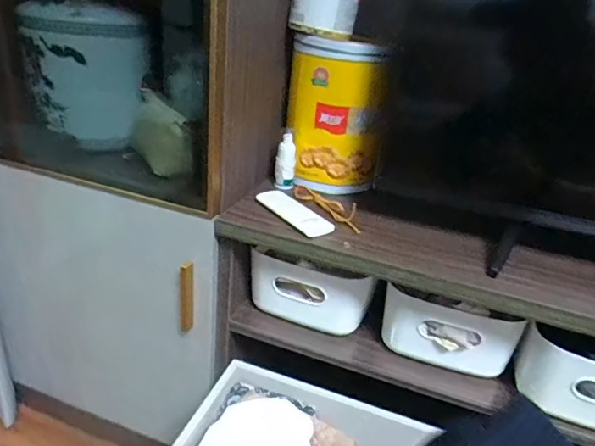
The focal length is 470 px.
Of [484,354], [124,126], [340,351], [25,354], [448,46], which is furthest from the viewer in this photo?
[25,354]

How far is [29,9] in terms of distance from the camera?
2.444 feet

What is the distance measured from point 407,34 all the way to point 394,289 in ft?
1.17

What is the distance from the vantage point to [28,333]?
944 millimetres

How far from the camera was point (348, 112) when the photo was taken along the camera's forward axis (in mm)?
731

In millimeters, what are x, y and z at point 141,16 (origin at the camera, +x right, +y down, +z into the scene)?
(-263, -347, 798)

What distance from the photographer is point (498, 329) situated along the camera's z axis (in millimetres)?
637

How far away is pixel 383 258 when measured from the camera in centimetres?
62.4

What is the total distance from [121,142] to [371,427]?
2.059 feet

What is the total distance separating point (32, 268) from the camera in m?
0.89

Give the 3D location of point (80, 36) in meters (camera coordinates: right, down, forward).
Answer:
(-0.345, -0.296, 0.754)

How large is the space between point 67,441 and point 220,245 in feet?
2.00

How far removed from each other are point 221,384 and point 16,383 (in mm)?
509

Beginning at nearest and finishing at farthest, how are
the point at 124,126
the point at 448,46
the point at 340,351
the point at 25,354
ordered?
the point at 448,46 → the point at 340,351 → the point at 124,126 → the point at 25,354

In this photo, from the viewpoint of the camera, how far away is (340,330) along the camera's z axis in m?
0.74

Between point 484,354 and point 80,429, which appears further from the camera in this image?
point 80,429

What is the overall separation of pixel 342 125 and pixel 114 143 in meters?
0.40

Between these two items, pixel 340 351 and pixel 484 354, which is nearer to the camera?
pixel 484 354

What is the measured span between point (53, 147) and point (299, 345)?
525mm

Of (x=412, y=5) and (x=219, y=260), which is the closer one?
(x=412, y=5)

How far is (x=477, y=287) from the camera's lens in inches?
23.00

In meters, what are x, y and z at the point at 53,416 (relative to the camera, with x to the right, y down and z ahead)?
(-0.524, 0.416, 1.019)

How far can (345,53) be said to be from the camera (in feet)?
2.30
